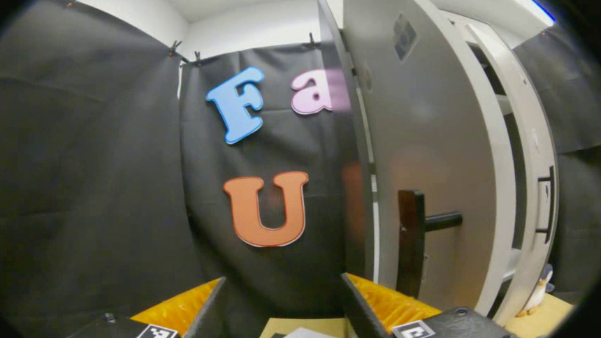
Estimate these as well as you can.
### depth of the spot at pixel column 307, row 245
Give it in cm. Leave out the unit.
77.2

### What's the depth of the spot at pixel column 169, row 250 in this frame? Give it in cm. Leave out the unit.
61.2

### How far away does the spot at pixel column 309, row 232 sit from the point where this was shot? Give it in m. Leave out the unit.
0.775

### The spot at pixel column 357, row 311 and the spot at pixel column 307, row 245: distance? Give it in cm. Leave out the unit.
70.5

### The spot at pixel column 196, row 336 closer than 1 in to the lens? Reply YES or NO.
NO

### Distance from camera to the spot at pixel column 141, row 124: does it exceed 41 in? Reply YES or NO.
NO

